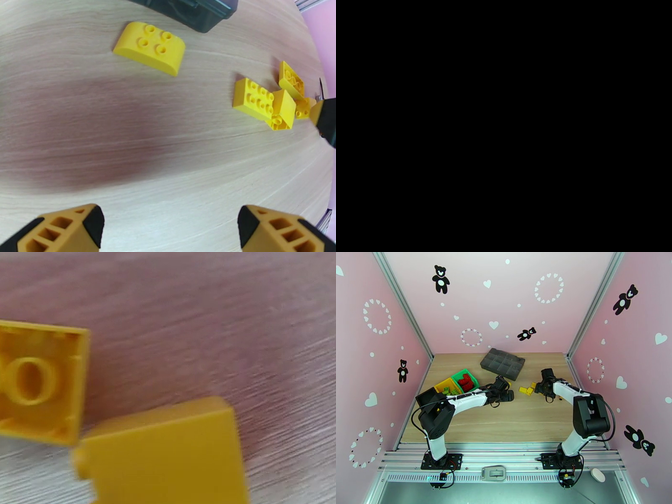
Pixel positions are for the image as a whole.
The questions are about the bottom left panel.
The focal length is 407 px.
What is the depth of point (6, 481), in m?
0.132
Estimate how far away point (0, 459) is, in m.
0.132
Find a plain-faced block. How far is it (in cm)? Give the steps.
Location: (168, 478)
Edges: (92, 489), (243, 459)
Size in the image = √((243 - 92)² + (489 - 459)²) = 154 px
Actual size ≈ 3.8 cm
Depth = focal length · actual size / size in the image = 407 · 3.8 / 154 = 10.0 cm
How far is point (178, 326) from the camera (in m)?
0.127
